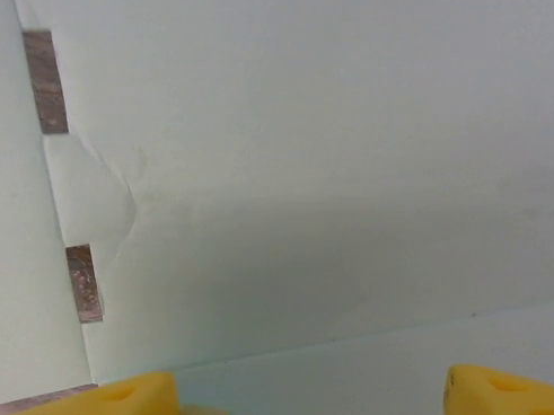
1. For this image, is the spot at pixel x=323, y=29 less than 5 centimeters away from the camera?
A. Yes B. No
B.
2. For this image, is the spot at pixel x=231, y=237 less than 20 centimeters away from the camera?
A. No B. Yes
B.
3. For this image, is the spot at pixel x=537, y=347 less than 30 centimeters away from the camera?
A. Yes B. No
A.
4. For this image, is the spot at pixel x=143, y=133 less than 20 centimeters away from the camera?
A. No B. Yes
B.
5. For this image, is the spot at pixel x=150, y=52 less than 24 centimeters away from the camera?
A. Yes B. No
A.
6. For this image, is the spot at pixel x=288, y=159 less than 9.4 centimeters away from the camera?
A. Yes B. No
B.
